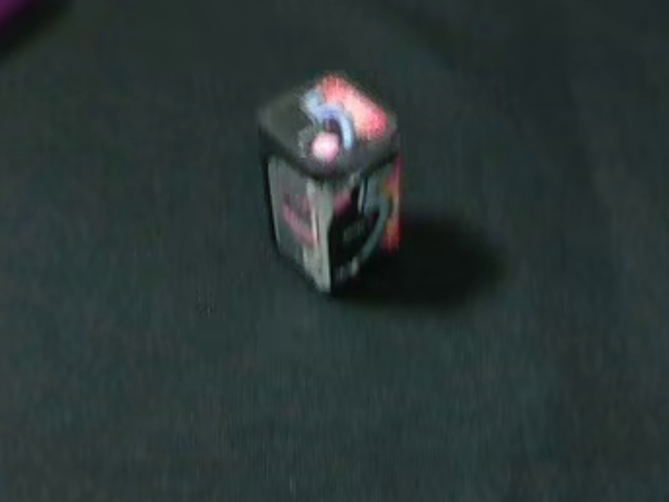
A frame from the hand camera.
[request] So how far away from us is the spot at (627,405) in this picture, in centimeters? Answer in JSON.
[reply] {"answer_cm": 44.5}
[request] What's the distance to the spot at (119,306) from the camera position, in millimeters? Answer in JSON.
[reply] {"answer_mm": 484}
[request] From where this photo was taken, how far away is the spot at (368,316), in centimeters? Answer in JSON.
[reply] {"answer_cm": 47.6}
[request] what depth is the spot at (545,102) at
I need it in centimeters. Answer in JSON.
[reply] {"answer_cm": 55.8}
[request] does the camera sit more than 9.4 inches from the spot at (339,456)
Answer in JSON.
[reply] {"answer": true}
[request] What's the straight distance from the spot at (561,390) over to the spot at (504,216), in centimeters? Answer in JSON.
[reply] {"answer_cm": 9.2}
